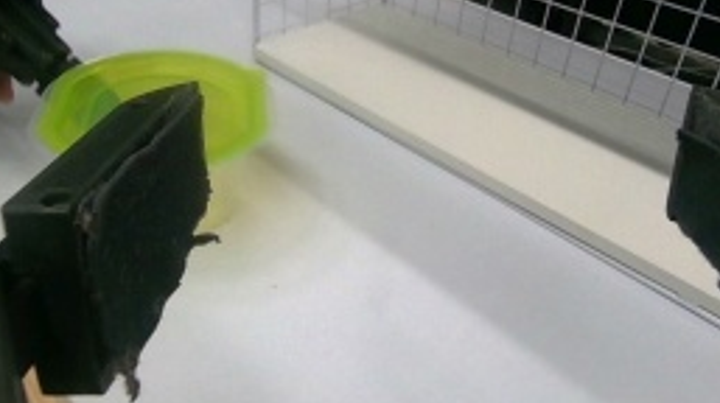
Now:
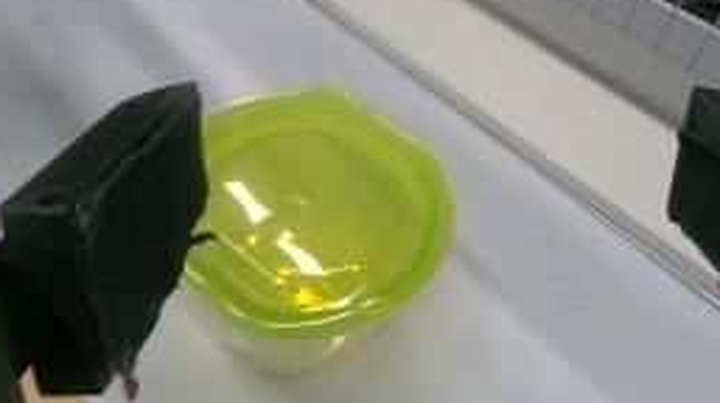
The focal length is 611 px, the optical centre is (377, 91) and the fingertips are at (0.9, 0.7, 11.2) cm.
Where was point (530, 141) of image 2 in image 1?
[521, 189]
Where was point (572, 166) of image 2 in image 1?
[564, 209]
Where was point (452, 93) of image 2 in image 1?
[441, 154]
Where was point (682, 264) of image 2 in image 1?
[681, 289]
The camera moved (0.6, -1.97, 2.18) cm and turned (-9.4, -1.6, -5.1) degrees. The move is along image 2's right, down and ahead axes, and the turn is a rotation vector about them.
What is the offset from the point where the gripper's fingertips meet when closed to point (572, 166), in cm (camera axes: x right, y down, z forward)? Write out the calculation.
Same point in image 1: (564, 209)
Lens distortion: small
With the camera's turn undone = (564, 209) rotated by (9.4, 1.6, 5.1) degrees = (572, 125)
Disparity in y = 125 - 166 = -41 px
Pixels from centre = 125 - 91 = 34 px
Depth = (focal length * move down - pixels from centre * move ahead) / disparity = (611 * (-1.97) - 34 * 2.18) / (-41) = (-1203.67 - 74.12) / (-41) = -1277.79 / (-41) = 31.2 cm
Right of the camera = (x - centre x) * depth / focal length = (572 - 377) * 31.2 / 611 = 10.0 cm
Down from the camera = (y - centre y) * depth / focal length = (166 - 91) * 31.2 / 611 = 3.8 cm
Offset = (right, down, depth) - fingertips = (10.0, 3.8, 31.2) - (0.9, 0.7, 11.2) = (9.1, 3.1, 20.0) cm
If I closed now, would that point be between the fingertips? no
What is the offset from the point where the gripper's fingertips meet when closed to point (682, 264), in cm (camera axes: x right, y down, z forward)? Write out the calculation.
Same point in image 1: (681, 289)
Lens distortion: small
With the camera's turn undone = (681, 289) rotated by (9.4, 1.6, 5.1) degrees = (675, 211)
Disparity in y = 211 - 264 = -53 px
Pixels from centre = 211 - 91 = 120 px
Depth = (focal length * move down - pixels from centre * move ahead) / disparity = (611 * (-1.97) - 120 * 2.18) / (-53) = (-1203.67 - 261.6) / (-53) = -1465.27 / (-53) = 27.6 cm
Right of the camera = (x - centre x) * depth / focal length = (682 - 377) * 27.6 / 611 = 13.8 cm
Down from the camera = (y - centre y) * depth / focal length = (264 - 91) * 27.6 / 611 = 7.8 cm
Offset = (right, down, depth) - fingertips = (13.8, 7.8, 27.6) - (0.9, 0.7, 11.2) = (12.9, 7.1, 16.4) cm
If I closed now, would that point be between the fingertips? no
